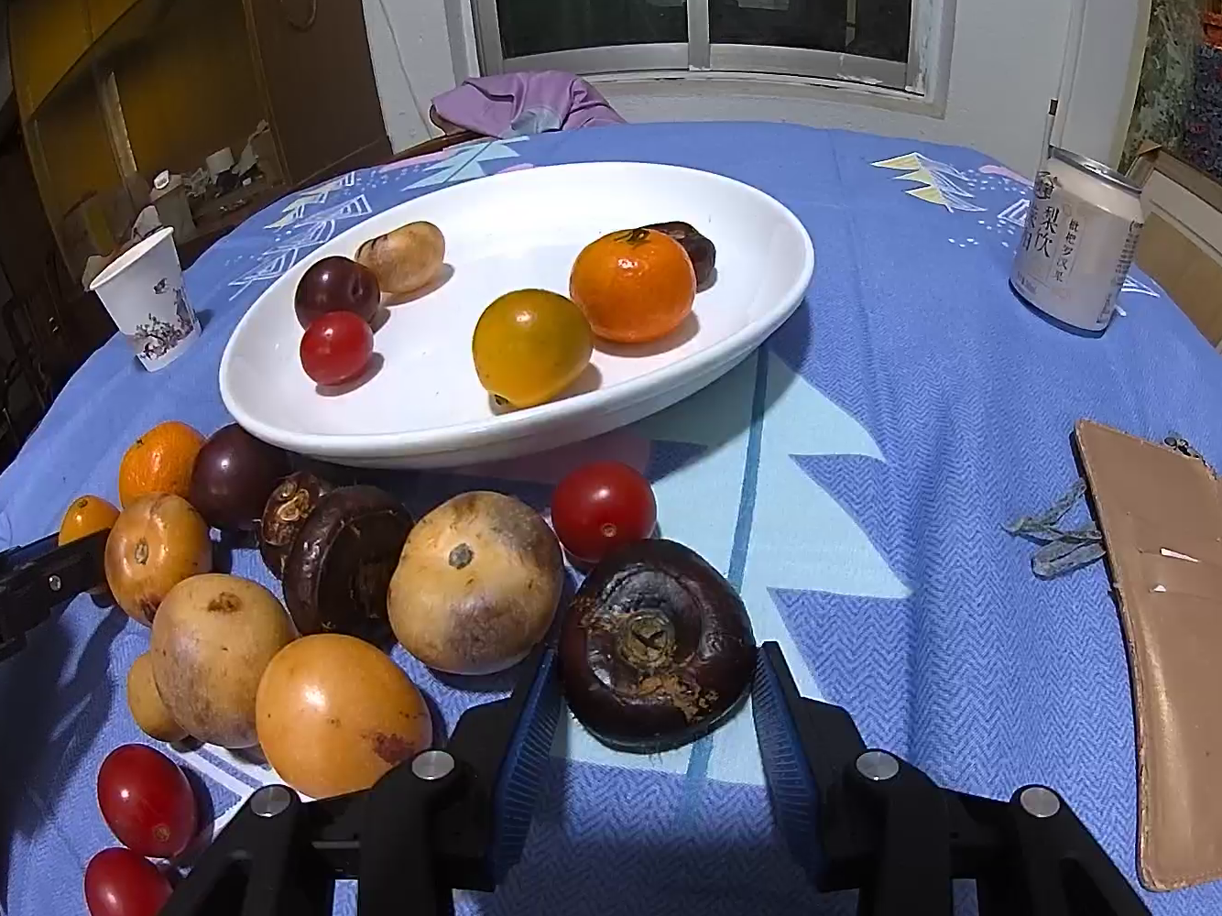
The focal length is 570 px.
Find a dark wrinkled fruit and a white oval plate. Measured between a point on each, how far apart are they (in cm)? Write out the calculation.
Dark wrinkled fruit: at (656, 650), depth ≈ 11.3 cm
White oval plate: at (518, 228), depth ≈ 28.9 cm
Difference in the image plane ≈ 21.0 cm
Depth difference = 28.9 − 11.3 = 17.6 cm
Total distance = √(difference in the image plane² + depth difference²) = √(21.0² + 17.6²) = 27.4 cm
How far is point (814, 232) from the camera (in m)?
0.291
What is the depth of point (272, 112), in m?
0.724
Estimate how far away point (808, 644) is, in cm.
13.2
